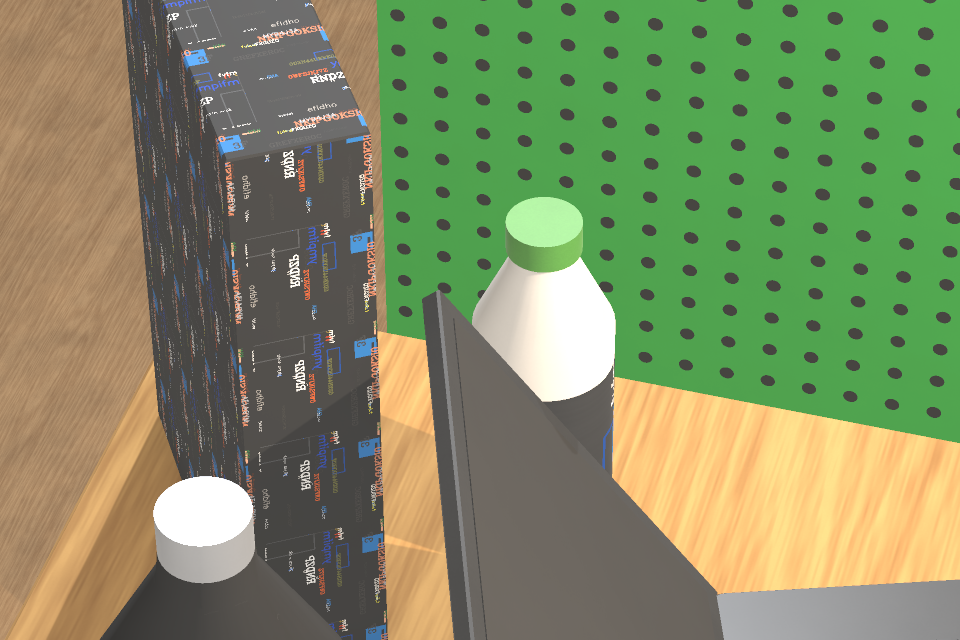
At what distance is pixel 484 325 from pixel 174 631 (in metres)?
0.35

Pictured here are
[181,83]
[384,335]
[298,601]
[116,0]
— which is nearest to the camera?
[298,601]

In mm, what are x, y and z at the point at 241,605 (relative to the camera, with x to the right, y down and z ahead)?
(-73, 87, 1146)

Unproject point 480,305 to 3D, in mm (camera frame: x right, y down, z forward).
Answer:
(0, -6, 1484)

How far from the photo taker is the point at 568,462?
1.44 metres

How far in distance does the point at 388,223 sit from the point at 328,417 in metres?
0.65

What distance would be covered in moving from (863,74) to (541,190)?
0.20 meters

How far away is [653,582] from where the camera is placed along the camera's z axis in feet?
4.79

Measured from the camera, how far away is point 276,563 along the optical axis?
1442mm

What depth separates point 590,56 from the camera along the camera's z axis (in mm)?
1931

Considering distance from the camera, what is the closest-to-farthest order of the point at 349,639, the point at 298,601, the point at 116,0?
the point at 298,601 < the point at 349,639 < the point at 116,0

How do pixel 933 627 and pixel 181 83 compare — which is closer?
pixel 181 83

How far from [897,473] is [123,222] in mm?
1482

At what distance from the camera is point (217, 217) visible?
134.7 centimetres

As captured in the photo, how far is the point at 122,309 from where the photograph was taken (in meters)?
2.92

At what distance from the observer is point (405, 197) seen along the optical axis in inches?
79.99

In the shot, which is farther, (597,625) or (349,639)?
(349,639)

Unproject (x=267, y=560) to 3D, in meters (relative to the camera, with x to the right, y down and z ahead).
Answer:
(-0.081, 0.092, 1.440)

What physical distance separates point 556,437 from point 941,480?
223 mm

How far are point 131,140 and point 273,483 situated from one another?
1.68 meters

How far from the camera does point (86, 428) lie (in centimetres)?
281.6

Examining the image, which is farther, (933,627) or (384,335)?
(384,335)

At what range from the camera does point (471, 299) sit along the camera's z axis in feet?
6.78
